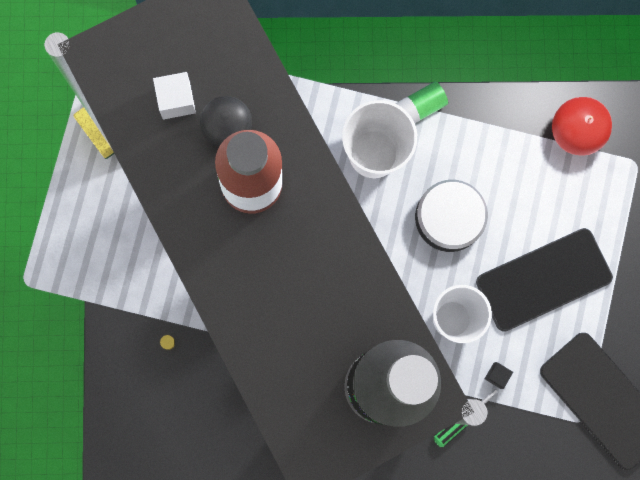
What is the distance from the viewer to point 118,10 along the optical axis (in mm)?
2055

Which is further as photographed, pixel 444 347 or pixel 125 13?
pixel 444 347

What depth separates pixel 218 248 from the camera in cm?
92.8

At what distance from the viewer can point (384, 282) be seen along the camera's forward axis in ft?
3.046

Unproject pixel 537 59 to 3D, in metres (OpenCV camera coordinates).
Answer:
(0.401, -0.333, 2.067)

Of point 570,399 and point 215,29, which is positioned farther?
point 570,399

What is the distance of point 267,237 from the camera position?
0.931 m

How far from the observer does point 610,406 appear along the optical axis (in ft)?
4.408

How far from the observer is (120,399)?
1.336m

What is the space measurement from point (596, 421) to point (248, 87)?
652mm

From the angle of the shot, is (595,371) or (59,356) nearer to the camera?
(595,371)

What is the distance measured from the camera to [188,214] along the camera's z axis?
3.056ft

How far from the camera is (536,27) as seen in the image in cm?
207.6

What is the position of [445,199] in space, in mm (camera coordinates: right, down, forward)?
(151, -49, 1347)

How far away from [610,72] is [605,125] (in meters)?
0.772

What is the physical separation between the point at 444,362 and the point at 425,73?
121.0cm

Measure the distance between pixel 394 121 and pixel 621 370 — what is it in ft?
1.340
